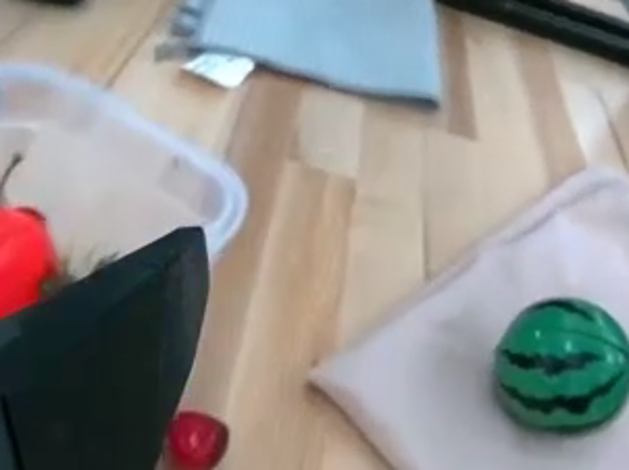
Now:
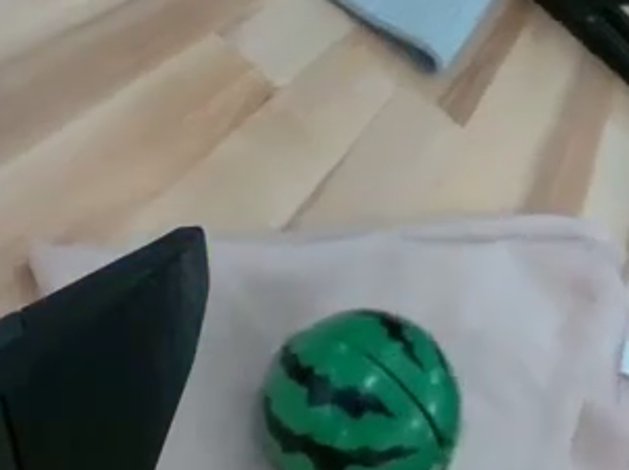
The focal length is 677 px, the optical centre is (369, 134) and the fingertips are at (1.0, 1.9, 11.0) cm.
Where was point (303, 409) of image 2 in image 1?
[545, 382]
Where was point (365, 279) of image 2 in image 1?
[499, 286]
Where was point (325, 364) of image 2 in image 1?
[539, 349]
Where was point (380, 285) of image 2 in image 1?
[509, 286]
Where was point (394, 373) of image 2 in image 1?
[579, 331]
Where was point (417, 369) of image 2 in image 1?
[589, 321]
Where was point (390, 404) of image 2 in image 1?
[593, 351]
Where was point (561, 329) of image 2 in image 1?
[628, 256]
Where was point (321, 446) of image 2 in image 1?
[569, 398]
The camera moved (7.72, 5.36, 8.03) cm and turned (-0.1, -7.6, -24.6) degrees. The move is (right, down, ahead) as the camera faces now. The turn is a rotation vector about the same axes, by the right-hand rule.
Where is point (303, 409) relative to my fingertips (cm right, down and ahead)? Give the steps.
Match in image 1: (545, 382)
Lens distortion: small
Corrected for the turn = (545, 382) rotated by (0.1, 7.6, 24.6) degrees = (516, 461)
Disparity in x = 516 − 303 = 213 px
Pixels from centre = 516 − 369 = 147 px
Depth = (focal length × move right − pixels from centre × move ahead) / disparity = (677 × 7.72 − 147 × 8.03) / 213 = (5226.44 − 1180.41) / 213 = 4046.03 / 213 = 19.0 cm
Right of the camera = (x − centre x) × depth / focal length = (303 − 369) × 19.0 / 677 = -1.9 cm
Down from the camera = (y − centre y) × depth / focal length = (409 − 134) × 19.0 / 677 = 7.7 cm
From the fingertips = (right, down, depth) − fingertips = (-1.9, 7.7, 19.0) − (1.0, 1.9, 11.0) = (-2.9, 5.8, 8.0) cm
If I closed now, would that point be between the fingertips? no
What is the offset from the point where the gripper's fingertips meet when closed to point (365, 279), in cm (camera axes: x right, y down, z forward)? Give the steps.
Match in image 1: (499, 286)
Lens distortion: small
Corrected for the turn = (499, 286) rotated by (0.1, 7.6, 24.6) degrees = (514, 350)
Disparity in x = 514 − 365 = 149 px
Pixels from centre = 514 − 369 = 145 px
Depth = (focal length × move right − pixels from centre × move ahead) / disparity = (677 × 7.72 − 145 × 8.03) / 149 = (5226.44 − 1164.35) / 149 = 4062.09 / 149 = 27.3 cm
Right of the camera = (x − centre x) × depth / focal length = (365 − 369) × 27.3 / 677 = -0.2 cm
Down from the camera = (y − centre y) × depth / focal length = (279 − 134) × 27.3 / 677 = 5.8 cm
From the fingertips = (right, down, depth) − fingertips = (-0.2, 5.8, 27.3) − (1.0, 1.9, 11.0) = (-1.2, 3.9, 16.3) cm
If I closed now, would that point be between the fingertips? no
